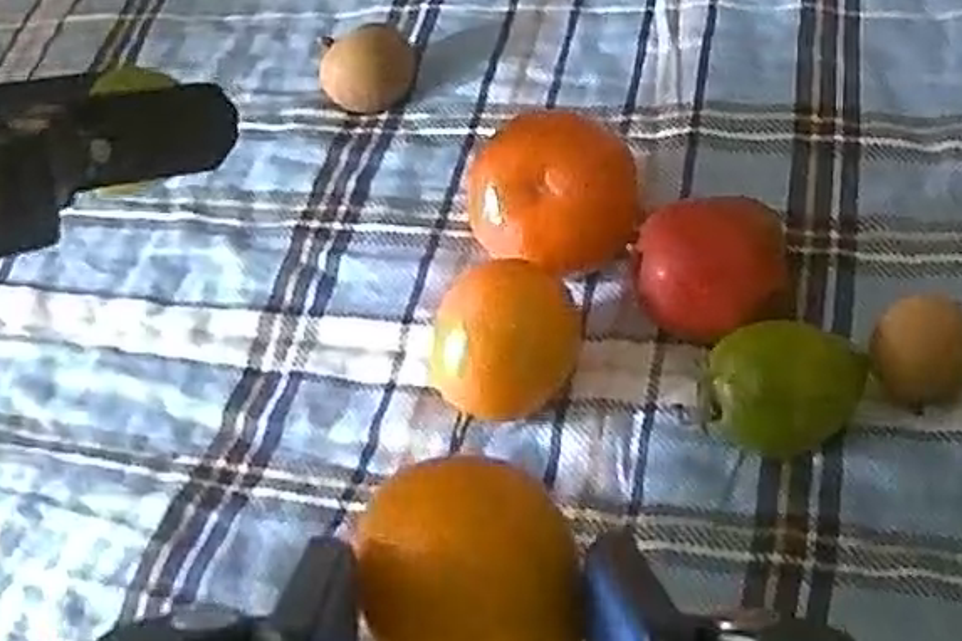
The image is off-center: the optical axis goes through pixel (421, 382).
What are the camera-frame x, y, z coordinates of the tangerine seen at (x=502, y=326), in cm? The axes are x right, y down, z forward.
(0.8, 1.3, 25.6)
